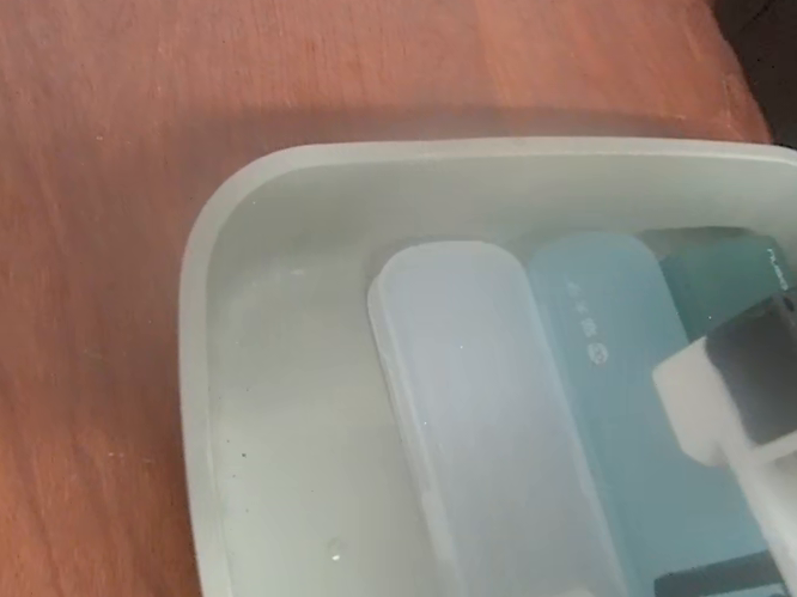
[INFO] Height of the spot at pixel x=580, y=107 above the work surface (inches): 0.0
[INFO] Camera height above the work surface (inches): 11.8
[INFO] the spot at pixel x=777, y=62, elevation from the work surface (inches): 1.1
